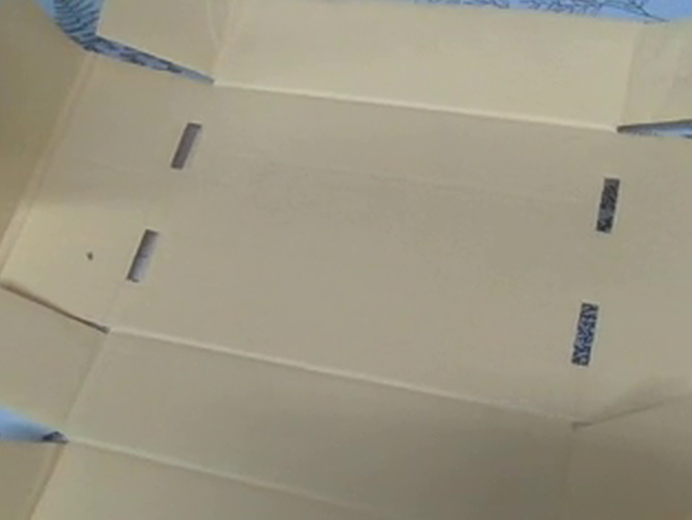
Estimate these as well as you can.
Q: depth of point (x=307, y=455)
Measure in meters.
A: roughly 0.244 meters
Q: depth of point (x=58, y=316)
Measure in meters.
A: roughly 0.283 meters
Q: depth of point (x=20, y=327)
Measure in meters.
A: roughly 0.281 meters
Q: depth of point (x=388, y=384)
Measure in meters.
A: roughly 0.255 meters
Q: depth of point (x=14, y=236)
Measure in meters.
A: roughly 0.298 meters
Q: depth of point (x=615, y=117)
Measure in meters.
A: roughly 0.308 meters
